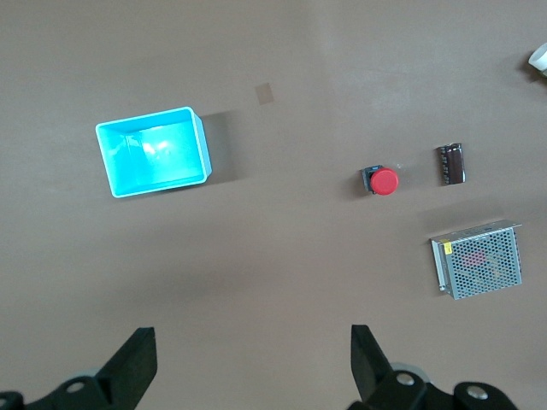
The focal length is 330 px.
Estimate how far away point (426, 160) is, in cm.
53.5
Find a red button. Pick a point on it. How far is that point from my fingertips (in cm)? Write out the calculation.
Where the fingertips would meet: pixel (255, 333), depth ≈ 16.4 cm
Red button: pixel (385, 179), depth ≈ 46.6 cm
Ahead = object depth - fingertip depth = 46.6 - 16.4 = 30.2 cm
Right of the fingertips ≈ 16.4 cm
Down from the fingertips ≈ -10.3 cm
Distance = √(ahead² + right² + down²) = √(30.2² + 16.4² + (-10.3)²) = 35.9 cm
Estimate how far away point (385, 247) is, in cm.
56.1
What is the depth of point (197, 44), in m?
0.516
